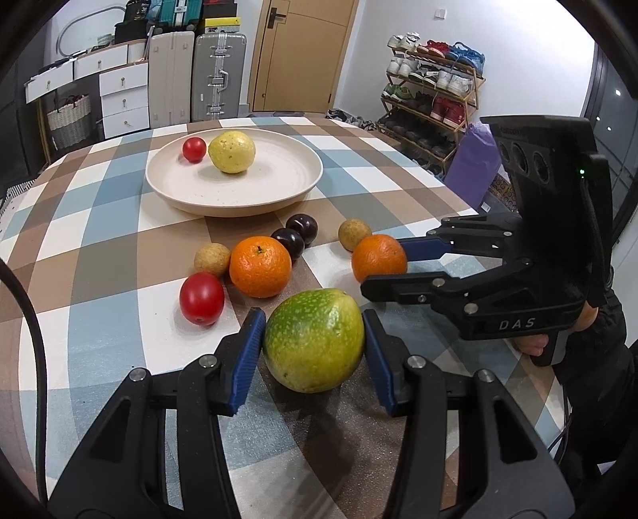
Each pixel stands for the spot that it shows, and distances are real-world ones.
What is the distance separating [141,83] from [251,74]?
3.736 ft

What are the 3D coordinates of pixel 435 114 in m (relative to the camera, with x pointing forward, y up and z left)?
(1.405, 0.979, -0.884)

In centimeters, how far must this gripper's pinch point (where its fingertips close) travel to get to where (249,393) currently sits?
6.8

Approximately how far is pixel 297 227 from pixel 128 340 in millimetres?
172

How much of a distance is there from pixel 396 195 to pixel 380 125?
182.8 centimetres

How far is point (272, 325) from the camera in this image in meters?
0.106

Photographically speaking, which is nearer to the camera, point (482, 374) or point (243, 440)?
point (482, 374)

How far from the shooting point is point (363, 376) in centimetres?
15.3

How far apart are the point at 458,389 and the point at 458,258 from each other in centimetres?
23.5

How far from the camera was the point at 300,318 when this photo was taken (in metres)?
0.101

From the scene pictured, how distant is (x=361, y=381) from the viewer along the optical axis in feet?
0.495

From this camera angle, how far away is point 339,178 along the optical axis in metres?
0.350

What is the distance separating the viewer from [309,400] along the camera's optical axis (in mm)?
136

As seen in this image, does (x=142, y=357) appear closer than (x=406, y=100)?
Yes

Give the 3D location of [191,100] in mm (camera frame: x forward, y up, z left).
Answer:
(1395, 1109, 892)

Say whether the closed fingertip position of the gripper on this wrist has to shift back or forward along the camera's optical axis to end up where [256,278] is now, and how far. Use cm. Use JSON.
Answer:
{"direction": "forward", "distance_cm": 3.3}

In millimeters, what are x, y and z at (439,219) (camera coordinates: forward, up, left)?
(330, 47, -190)

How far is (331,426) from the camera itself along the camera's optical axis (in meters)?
0.125

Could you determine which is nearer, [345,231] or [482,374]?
[482,374]

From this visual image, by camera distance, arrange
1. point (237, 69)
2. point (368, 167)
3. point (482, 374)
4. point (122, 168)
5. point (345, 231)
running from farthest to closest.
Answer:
point (237, 69) → point (368, 167) → point (122, 168) → point (345, 231) → point (482, 374)

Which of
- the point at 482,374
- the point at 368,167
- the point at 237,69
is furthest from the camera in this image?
the point at 237,69

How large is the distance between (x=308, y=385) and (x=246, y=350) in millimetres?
32

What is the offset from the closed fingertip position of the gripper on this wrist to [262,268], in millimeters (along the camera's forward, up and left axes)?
(34, 22, 34)

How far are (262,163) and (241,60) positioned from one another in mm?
1615

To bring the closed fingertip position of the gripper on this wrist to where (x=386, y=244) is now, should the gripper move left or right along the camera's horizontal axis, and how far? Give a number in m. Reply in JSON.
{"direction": "right", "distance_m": 0.053}

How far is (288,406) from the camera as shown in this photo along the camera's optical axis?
130mm

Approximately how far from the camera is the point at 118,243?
188mm
